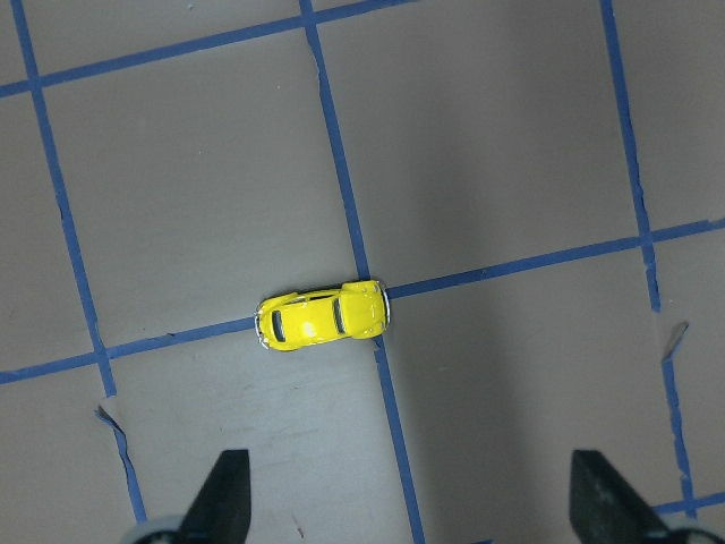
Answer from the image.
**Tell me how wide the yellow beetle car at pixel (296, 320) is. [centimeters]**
4.1 cm.

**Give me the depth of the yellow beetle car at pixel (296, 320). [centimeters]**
41.8 cm.

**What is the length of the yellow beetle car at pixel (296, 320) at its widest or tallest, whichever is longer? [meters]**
0.113 m.

